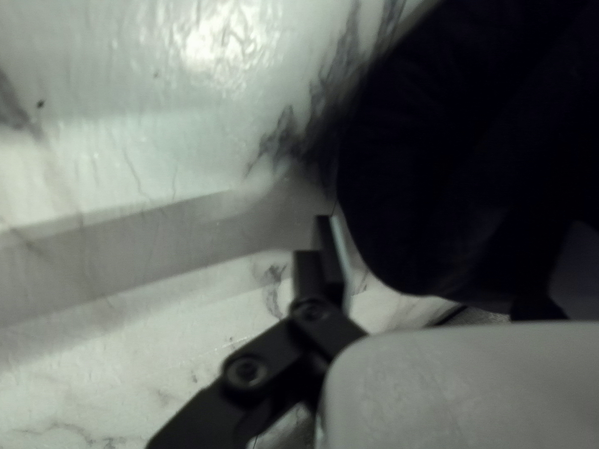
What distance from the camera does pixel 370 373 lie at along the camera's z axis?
74mm

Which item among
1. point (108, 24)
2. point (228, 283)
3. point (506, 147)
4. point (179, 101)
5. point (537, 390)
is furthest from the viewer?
point (228, 283)

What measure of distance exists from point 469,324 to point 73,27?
0.46 meters

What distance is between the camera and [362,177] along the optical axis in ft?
0.58

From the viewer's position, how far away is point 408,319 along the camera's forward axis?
1.384 feet

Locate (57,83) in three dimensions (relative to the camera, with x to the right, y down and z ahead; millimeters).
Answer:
(-63, -37, 110)

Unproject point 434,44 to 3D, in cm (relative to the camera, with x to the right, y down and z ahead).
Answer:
(4.7, -6.3, 15.9)

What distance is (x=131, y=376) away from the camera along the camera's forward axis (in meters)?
0.23

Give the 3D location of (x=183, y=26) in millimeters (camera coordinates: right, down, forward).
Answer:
(-32, -54, 118)

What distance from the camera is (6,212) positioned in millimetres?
127

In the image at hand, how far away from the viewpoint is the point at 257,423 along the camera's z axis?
0.10 m

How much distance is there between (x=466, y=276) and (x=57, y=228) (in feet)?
0.49

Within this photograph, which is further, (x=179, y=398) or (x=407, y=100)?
(x=179, y=398)

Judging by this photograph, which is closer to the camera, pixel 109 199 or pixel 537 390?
pixel 537 390

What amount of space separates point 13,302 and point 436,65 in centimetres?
17.6

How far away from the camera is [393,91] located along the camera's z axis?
165mm

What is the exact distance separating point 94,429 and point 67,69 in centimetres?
22.7

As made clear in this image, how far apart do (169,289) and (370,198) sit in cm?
9.9

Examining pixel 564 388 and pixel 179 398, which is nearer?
pixel 564 388

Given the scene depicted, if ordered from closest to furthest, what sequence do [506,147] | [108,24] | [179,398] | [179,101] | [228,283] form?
[108,24] < [179,101] < [506,147] < [228,283] < [179,398]

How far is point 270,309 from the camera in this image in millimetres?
263

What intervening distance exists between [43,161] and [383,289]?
0.26 m

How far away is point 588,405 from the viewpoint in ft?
0.23
